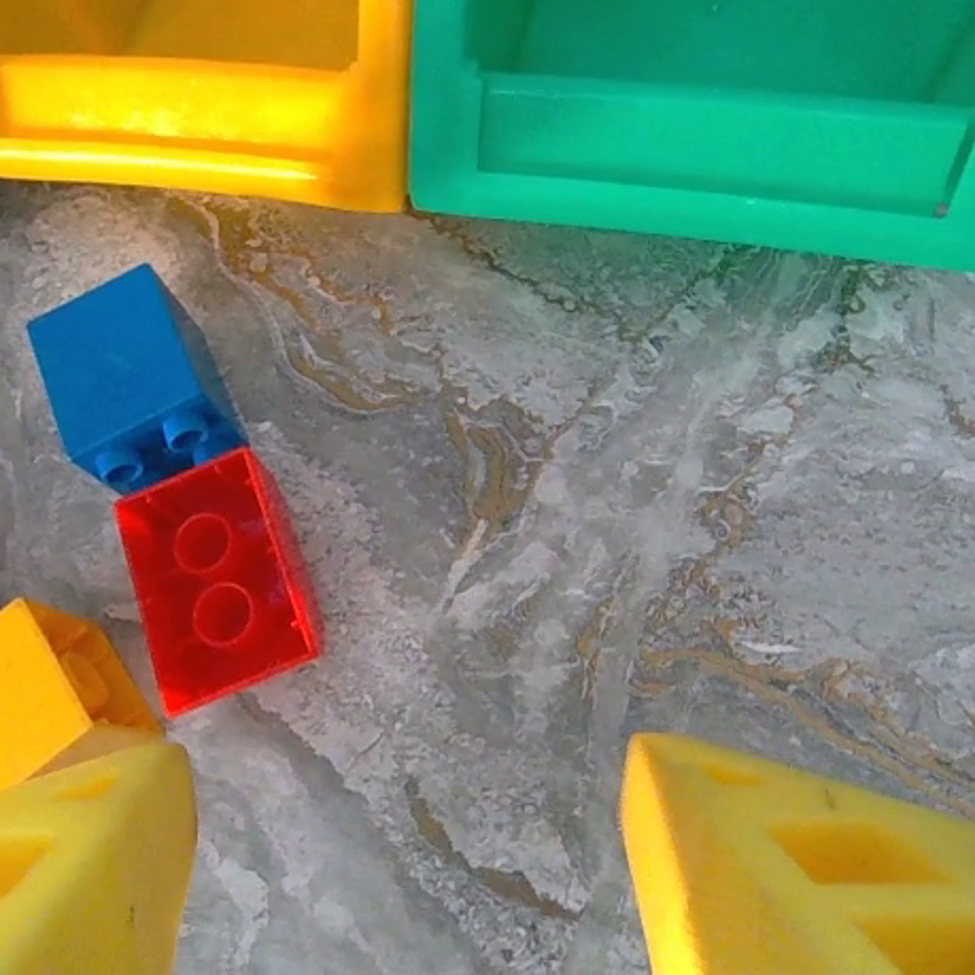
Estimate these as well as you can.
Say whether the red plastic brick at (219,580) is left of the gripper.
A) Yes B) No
A)

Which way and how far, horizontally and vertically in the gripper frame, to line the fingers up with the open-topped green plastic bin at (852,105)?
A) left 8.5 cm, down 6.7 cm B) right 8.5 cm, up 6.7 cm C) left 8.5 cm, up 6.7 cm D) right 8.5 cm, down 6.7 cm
B)

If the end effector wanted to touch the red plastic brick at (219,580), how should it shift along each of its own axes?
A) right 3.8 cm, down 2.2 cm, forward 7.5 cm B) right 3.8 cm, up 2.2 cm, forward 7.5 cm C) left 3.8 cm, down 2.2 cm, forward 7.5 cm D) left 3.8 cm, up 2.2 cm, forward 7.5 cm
C)

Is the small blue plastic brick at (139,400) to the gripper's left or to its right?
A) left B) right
A)

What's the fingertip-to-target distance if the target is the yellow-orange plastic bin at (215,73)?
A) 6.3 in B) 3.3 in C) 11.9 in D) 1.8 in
A)

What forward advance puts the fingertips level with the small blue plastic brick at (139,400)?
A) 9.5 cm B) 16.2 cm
A)

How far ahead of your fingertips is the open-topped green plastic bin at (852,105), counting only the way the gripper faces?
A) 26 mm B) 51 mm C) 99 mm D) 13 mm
C)

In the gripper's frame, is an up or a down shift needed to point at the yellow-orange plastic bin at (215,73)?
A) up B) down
A)

